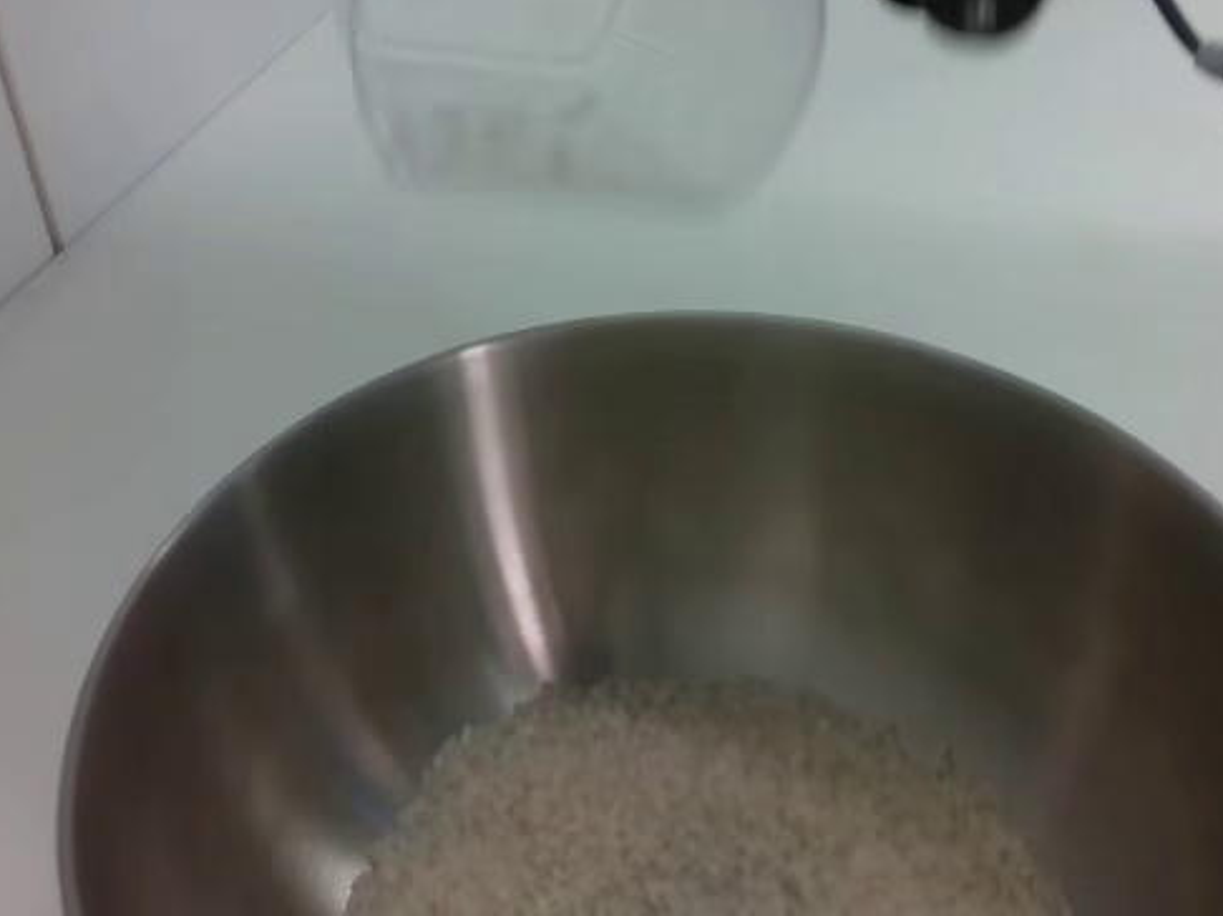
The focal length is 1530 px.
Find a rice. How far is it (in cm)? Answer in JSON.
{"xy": [718, 816], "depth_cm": 34.5}
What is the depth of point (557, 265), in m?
0.535
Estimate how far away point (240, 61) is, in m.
0.657
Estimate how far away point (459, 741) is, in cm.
35.7
